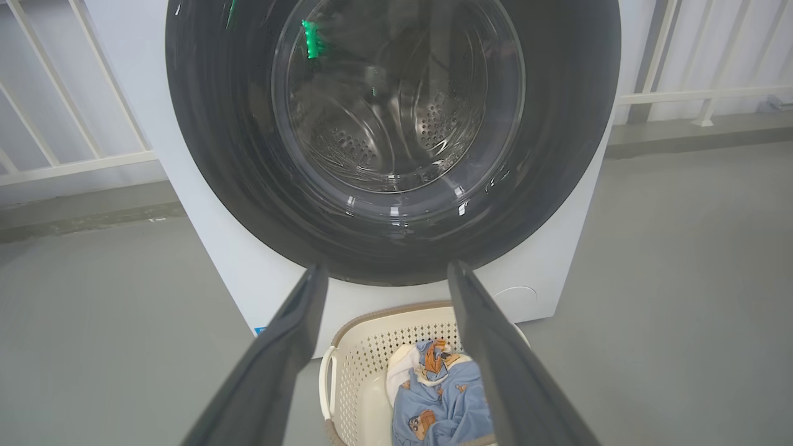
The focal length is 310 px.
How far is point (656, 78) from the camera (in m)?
1.265
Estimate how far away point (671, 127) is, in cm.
134.6
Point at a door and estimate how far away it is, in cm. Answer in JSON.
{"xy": [557, 185], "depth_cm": 38.8}
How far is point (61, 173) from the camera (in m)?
1.012
